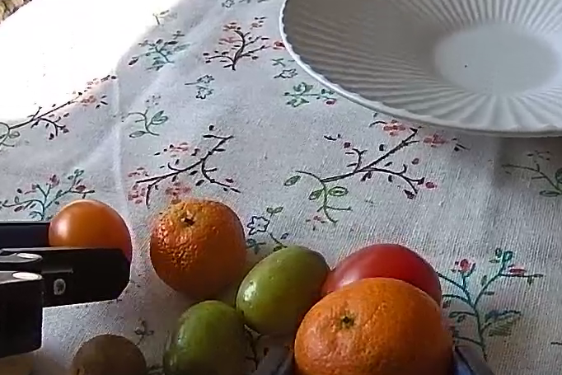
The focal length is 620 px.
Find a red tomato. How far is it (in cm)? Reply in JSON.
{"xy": [373, 258], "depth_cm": 18.3}
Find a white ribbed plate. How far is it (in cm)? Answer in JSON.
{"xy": [515, 31], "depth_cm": 31.3}
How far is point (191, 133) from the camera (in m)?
0.28
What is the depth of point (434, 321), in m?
0.13
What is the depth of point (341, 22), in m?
0.29
